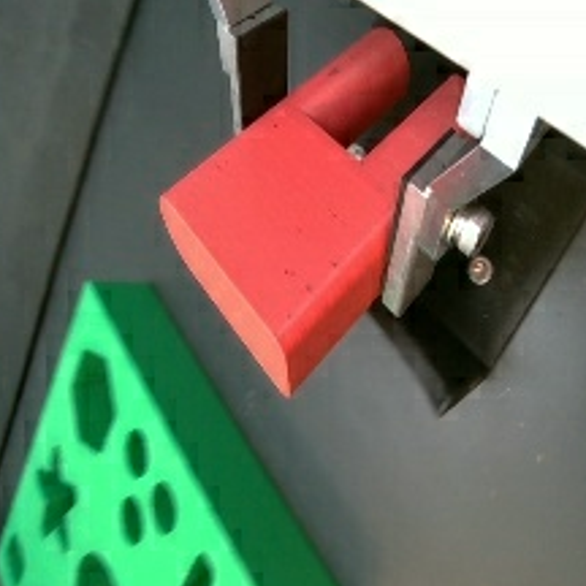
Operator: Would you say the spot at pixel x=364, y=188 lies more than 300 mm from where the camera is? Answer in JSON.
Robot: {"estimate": false}
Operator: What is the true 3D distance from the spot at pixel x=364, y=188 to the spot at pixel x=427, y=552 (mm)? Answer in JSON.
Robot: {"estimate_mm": 148}
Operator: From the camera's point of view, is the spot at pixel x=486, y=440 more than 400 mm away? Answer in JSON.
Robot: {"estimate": false}
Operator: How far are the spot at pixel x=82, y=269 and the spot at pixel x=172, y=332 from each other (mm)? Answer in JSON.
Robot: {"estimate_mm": 133}
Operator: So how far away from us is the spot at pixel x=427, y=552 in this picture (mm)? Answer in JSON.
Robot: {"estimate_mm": 210}
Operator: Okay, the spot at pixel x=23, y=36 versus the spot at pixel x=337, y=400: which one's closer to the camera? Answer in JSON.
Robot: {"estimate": "spot at pixel x=337, y=400"}
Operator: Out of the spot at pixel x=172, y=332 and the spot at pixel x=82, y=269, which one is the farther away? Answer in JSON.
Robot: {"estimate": "spot at pixel x=82, y=269"}
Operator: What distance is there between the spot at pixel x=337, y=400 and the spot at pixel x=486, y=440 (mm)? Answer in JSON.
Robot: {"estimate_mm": 79}
